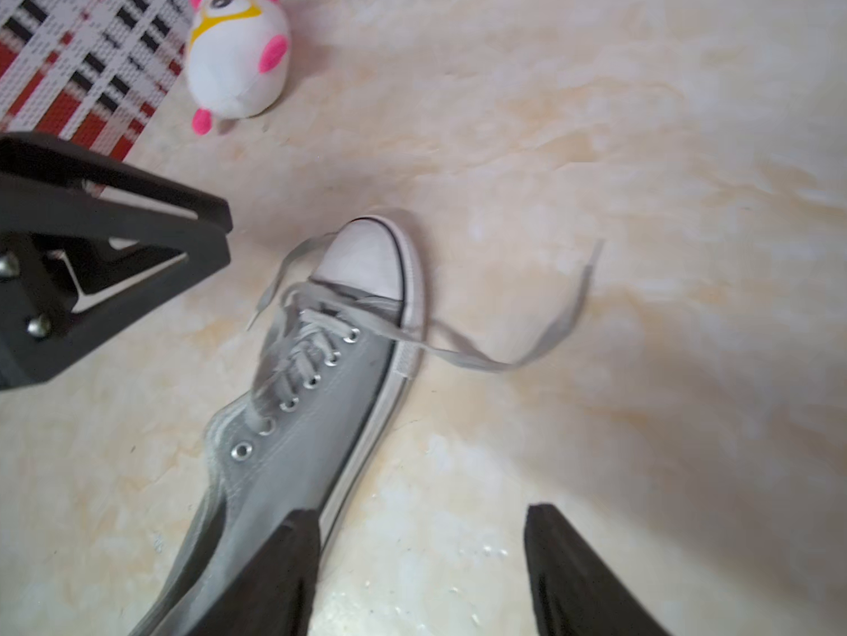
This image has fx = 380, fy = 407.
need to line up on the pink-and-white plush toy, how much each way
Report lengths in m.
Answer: left 0.173 m; up 0.157 m
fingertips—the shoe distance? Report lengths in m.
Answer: 0.129 m
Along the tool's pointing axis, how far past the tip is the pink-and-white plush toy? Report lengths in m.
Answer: 0.372 m
